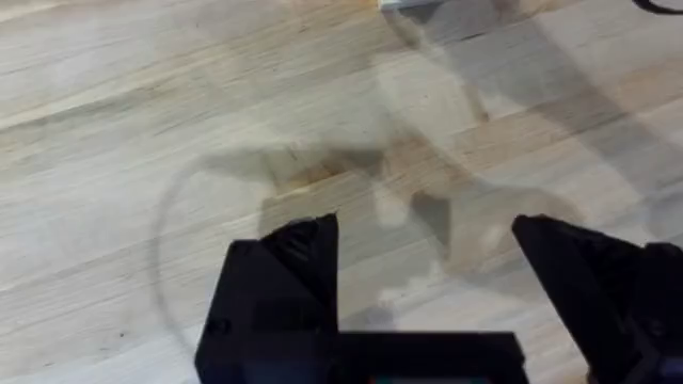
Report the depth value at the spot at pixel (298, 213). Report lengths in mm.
Approximately 386 millimetres
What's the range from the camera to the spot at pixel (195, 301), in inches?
Approximately 14.7 inches
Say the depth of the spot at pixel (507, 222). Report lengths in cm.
Approximately 41.4 centimetres
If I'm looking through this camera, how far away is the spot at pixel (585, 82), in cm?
Approximately 42.6 centimetres
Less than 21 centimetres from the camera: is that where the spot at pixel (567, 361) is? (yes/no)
No
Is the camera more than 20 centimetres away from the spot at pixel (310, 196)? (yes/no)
Yes
